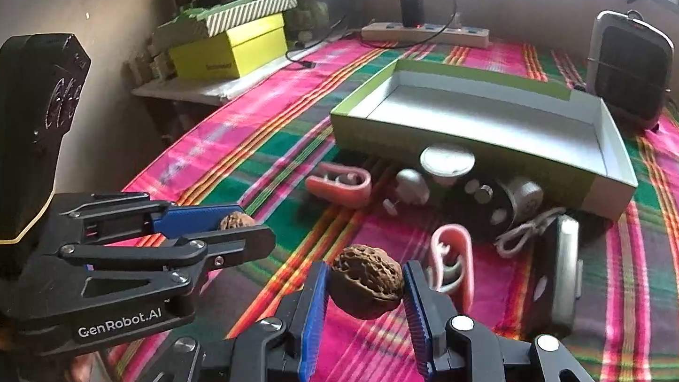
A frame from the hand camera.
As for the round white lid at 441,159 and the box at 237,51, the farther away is the box.
